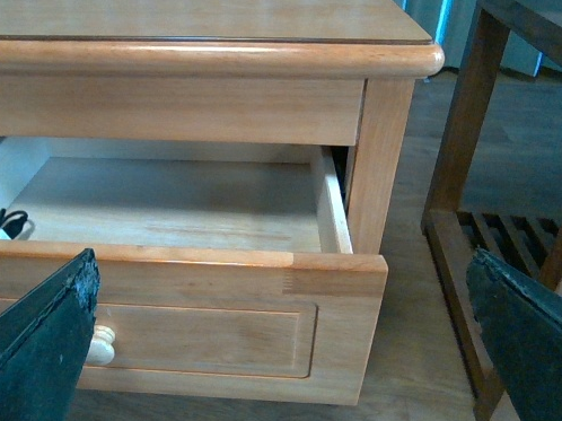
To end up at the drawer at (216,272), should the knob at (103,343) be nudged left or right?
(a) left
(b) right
(b) right
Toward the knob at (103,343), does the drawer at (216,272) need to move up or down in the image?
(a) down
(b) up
(a) down
